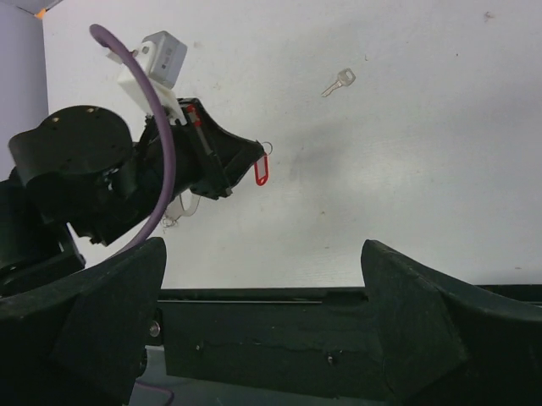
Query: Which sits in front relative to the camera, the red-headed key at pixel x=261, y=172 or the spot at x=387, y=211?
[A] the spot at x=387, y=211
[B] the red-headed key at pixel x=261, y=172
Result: A
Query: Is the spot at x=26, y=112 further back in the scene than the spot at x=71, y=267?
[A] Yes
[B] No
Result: A
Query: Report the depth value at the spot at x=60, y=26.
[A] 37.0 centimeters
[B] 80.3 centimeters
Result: B
